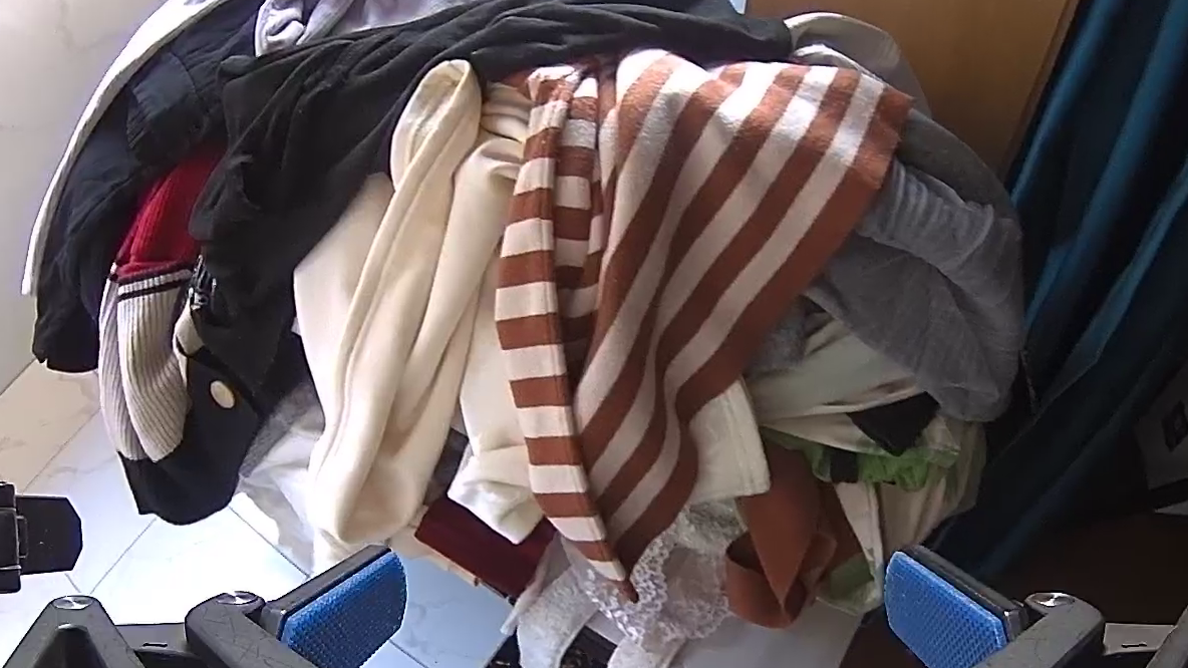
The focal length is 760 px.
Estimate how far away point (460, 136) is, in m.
0.413
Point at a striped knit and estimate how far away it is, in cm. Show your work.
Location: (683, 197)
Edges: (516, 188), (761, 339)
Size in pixels = sqrt((761 - 516)^2 + (339 - 188)^2) = 288 px
True size: about 15.8 cm
Distance = focal length * true size / size in pixels = 760 * 15.8 / 288 = 41.7 cm
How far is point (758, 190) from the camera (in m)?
0.391
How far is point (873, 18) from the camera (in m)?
0.643
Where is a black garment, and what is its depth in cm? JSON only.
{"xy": [160, 115], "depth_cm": 51.9}
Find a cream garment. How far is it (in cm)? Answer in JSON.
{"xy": [388, 292], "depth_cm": 44.0}
